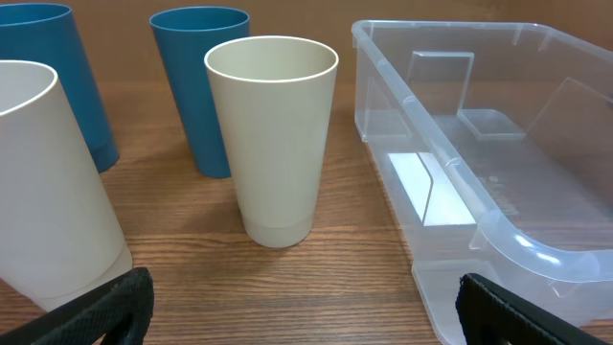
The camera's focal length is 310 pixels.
From the wrist cam's viewpoint, getting the tool on the dark blue cup at pixel (39, 34) means going up.
The lateral correction needed for the dark blue cup at pixel (39, 34) is to the left.
The remaining forward travel before the fingers are even with the dark blue cup at pixel (39, 34) is 21 cm.
